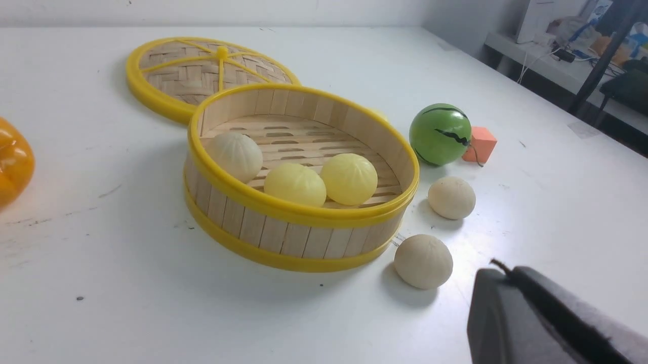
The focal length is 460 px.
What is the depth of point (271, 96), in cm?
51.1
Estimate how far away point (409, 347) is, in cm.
35.3
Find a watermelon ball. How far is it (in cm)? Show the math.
Location: (439, 128)
Opposite edges: (427, 106), (453, 160)
Apparent span = √((453 − 427)² + (160 − 106)²) = 60 px
Real span ≈ 7.4 cm
Depth = focal length × real span ÷ apparent span = 460 × 7.4 ÷ 60 = 56.7 cm
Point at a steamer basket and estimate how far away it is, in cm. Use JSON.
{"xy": [307, 125], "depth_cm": 53.0}
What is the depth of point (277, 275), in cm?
37.7
